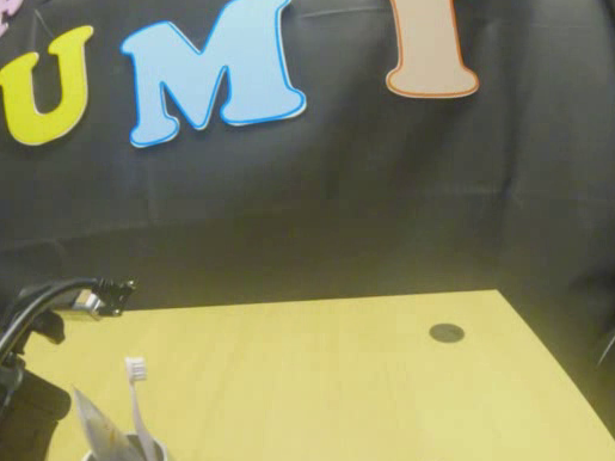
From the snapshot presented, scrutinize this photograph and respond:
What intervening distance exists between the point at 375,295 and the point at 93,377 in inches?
20.63

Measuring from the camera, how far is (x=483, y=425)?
33.2cm

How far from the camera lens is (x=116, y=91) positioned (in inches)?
26.48

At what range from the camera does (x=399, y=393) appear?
0.41m

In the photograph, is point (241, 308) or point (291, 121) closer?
point (291, 121)

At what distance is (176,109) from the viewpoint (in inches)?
26.04

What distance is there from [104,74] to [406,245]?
724 millimetres

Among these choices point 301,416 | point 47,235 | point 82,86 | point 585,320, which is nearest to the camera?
point 301,416

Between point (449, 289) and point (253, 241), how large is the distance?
0.38m

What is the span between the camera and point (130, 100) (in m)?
0.67

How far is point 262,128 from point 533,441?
63.9 cm

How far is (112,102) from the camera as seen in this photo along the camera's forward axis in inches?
26.85

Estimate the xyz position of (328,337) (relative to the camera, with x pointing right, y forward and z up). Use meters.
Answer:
(0.033, 0.566, -0.184)

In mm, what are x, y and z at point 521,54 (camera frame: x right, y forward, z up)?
(336, 504, 359)

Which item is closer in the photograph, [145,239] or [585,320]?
[585,320]

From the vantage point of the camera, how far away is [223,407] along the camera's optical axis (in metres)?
0.41

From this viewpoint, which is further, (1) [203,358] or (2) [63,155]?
(2) [63,155]

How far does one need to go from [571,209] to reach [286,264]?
20.51 inches

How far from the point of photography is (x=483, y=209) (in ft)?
2.01

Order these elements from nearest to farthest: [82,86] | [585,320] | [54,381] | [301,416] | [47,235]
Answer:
1. [301,416]
2. [54,381]
3. [585,320]
4. [82,86]
5. [47,235]

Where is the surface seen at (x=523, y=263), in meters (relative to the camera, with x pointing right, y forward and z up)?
(0.374, 0.594, -0.047)

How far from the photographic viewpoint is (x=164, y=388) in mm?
462

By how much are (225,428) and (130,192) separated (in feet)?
1.85
